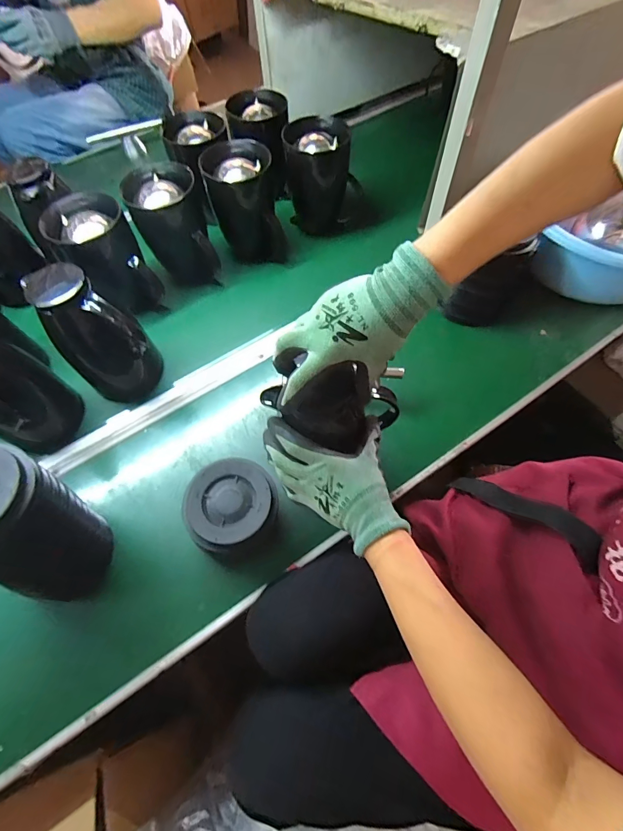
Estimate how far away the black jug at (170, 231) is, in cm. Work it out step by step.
Opposite edges: (151, 163), (188, 287)
Physical size ≈ 25.3 cm
Size in pixels = sqrt((188 - 151)^2 + (287 - 163)^2) = 129 px
Focal length ≈ 370 px
Distance = focal length * physical size / size in pixels = 370 * 25.3 / 129 = 72.6 cm
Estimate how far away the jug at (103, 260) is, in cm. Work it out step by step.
Opposite edges: (67, 194), (134, 315)
Physical size ≈ 25.6 cm
Size in pixels = sqrt((134 - 67)^2 + (315 - 194)^2) = 138 px
Distance = focal length * physical size / size in pixels = 370 * 25.6 / 138 = 68.6 cm
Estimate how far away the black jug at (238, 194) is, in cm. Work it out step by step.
Opposite edges: (231, 140), (254, 264)
Physical size ≈ 26.0 cm
Size in pixels = sqrt((254 - 231)^2 + (264 - 140)^2) = 126 px
Distance = focal length * physical size / size in pixels = 370 * 26.0 / 126 = 76.3 cm
